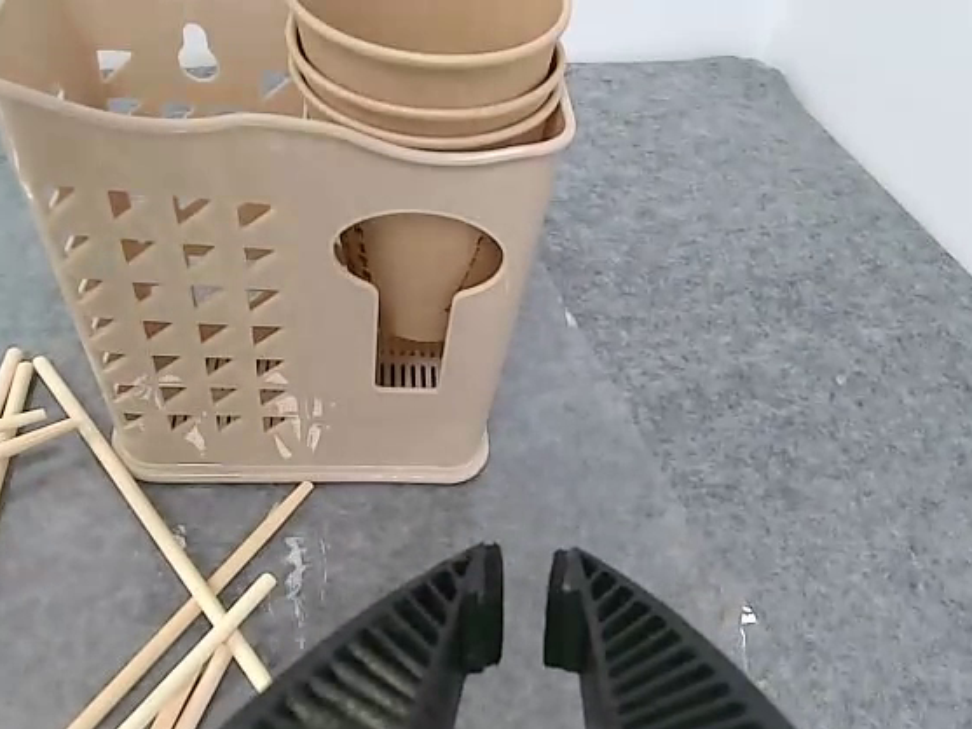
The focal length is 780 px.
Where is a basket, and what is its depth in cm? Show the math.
Location: (203, 262)
Edge pixels: (44, 239), (536, 242)
Span in pixels = √((536 − 44)² + (242 − 239)²) = 492 px
True span ≈ 13.7 cm
Distance = focal length × true span / span in pixels = 780 × 13.7 / 492 = 21.7 cm
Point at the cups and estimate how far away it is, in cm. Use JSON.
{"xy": [430, 74], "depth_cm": 19.7}
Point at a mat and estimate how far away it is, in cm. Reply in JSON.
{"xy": [829, 401], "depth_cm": 42.3}
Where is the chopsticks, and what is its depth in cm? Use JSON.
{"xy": [180, 565], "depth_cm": 27.5}
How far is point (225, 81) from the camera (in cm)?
25.6
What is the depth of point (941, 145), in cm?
55.0
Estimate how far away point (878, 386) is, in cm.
44.1
